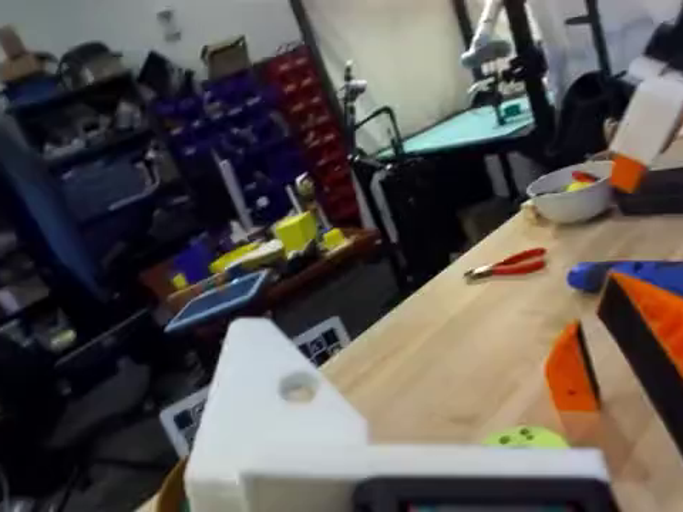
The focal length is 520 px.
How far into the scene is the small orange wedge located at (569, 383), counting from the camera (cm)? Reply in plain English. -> The distance from the camera to the small orange wedge located at (569, 383) is 46.8 cm.
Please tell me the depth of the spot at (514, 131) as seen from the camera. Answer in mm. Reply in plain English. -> Along the camera's viewing axis, the spot at (514, 131) is 1947 mm out.
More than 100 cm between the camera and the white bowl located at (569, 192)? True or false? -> false
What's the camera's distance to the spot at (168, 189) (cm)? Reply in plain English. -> From the viewpoint of this photo, the spot at (168, 189) is 398.4 cm away.
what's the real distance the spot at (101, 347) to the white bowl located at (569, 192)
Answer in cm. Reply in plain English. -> Measured in 3D, the distance from the spot at (101, 347) to the white bowl located at (569, 192) is 310.1 cm.
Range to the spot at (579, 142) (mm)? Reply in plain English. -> From where the picture was taken, the spot at (579, 142) is about 1552 mm away.
